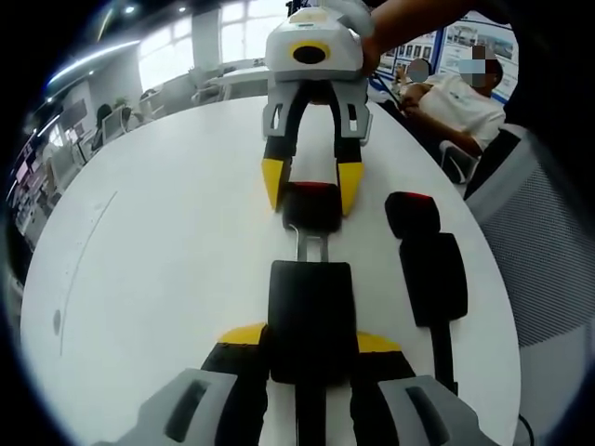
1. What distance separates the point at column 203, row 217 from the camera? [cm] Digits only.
18.2
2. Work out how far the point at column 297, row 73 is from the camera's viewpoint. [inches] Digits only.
5.2
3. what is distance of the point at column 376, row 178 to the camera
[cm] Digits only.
23.0
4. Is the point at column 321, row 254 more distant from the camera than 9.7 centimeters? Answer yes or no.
yes
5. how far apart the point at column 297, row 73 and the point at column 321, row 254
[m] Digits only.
0.167
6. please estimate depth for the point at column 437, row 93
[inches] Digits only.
23.5
